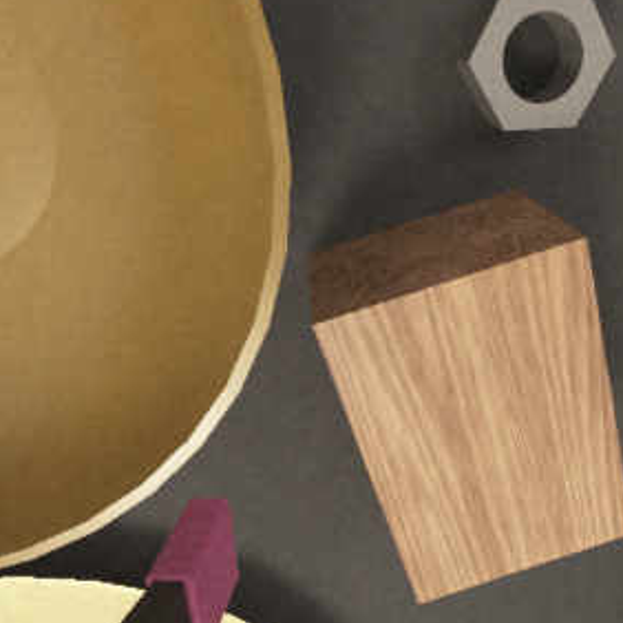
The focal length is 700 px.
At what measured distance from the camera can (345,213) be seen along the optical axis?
20.1 centimetres

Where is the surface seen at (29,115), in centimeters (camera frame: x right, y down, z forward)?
(-6.6, -4.6, 18.8)

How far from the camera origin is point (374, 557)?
0.244 metres

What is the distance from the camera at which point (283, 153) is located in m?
0.139

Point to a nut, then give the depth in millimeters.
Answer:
(573,65), 177 millimeters

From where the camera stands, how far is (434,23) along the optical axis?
0.185 metres

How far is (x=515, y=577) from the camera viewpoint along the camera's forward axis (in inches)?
9.82

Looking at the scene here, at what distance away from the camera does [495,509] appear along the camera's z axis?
0.173 metres

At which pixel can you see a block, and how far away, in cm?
(476, 387), 16.0 cm

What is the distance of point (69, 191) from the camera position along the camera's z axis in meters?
0.194

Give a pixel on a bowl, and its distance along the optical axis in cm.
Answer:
(20,166), 19.2 cm

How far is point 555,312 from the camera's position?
15.4 centimetres

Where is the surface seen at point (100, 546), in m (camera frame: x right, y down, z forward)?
(-0.069, 0.078, 0.238)
